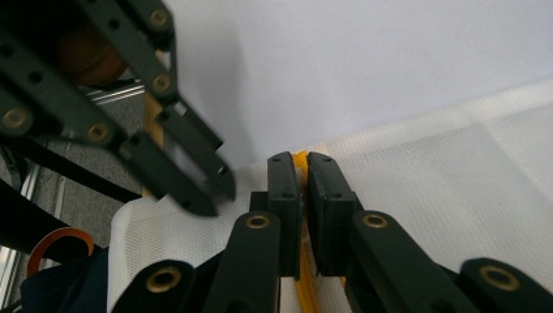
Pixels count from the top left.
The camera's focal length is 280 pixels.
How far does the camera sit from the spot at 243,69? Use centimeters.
15.5

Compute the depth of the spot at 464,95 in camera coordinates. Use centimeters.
12.7

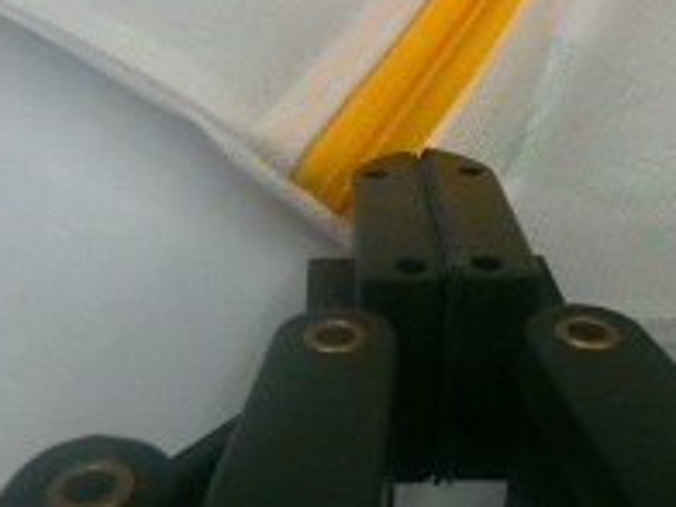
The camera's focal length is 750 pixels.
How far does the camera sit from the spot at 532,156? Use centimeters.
10.5

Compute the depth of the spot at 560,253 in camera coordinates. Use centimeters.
9.8

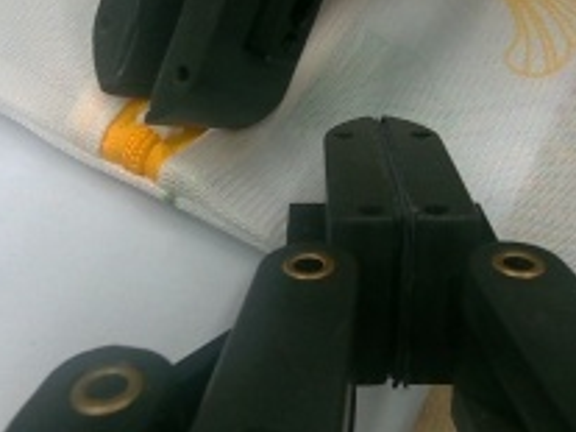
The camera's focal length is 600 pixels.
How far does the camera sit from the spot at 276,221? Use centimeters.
10.0

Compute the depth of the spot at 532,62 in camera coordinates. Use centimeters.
11.9

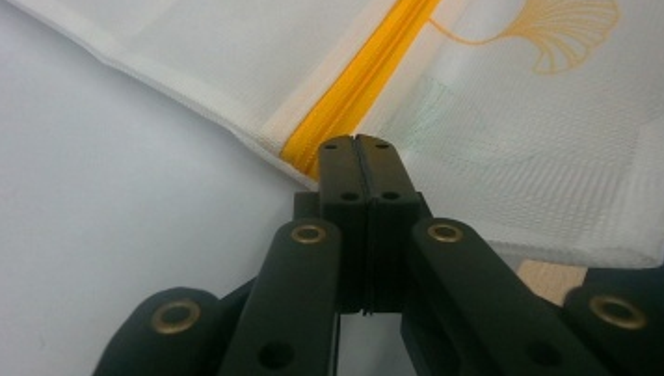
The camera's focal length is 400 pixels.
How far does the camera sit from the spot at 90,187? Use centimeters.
11.1

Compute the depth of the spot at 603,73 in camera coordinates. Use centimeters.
11.6

